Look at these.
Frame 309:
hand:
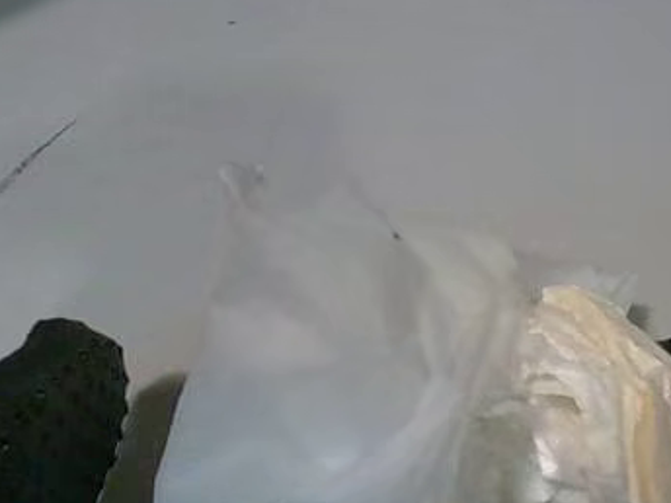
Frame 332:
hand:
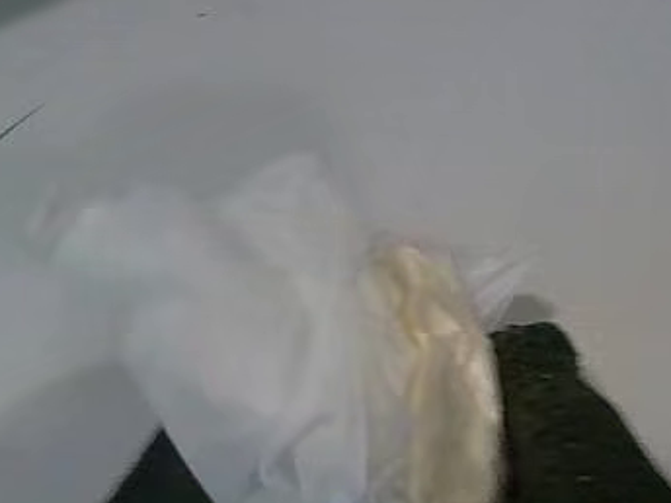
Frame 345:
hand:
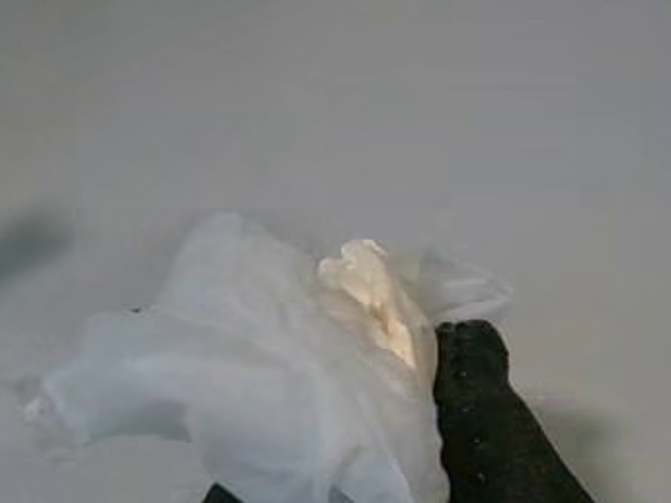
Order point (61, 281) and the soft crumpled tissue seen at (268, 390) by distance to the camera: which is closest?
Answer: soft crumpled tissue seen at (268, 390)
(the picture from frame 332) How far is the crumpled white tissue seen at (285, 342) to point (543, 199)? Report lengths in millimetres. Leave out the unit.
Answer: 63
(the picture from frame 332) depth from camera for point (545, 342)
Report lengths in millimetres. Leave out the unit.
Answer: 87
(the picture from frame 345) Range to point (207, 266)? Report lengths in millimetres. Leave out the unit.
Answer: 79
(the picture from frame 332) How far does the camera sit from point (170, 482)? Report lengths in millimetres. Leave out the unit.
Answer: 67
